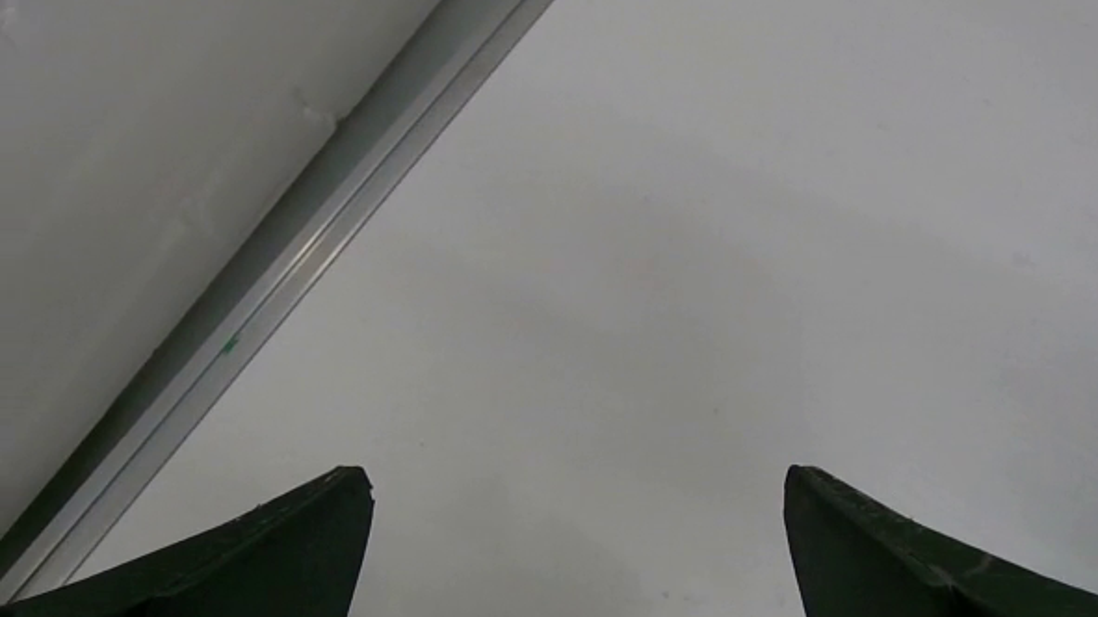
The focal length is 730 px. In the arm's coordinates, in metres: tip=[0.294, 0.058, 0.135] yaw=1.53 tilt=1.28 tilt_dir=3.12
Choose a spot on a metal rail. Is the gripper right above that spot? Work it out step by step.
Metal rail: pixel (279, 300)
Spot straight below the gripper: (613, 575)
Error right in the picture: about -0.149 m
Error up in the picture: about 0.126 m
Picture right, in the arm's axes = (cos(yaw), sin(yaw)) = (cos(1.53), sin(1.53)) = (0.041, 0.999)
Picture up, in the arm's axes = (-sin(yaw), cos(yaw)) = (-0.999, 0.041)
Move = error right * picture right + error up * picture up = -0.149 * (0.041, 0.999) + 0.126 * (-0.999, 0.041) = (-0.132, -0.144) m
Goal = tip + move = (0.294, 0.058) + (-0.132, -0.144) = (0.162, -0.086) m
Distance to move = sqrt((-0.132)^2 + (-0.144)^2) = 0.195 m
Lined up (within 0.02 m)? 0.195 >= 0.02, so no
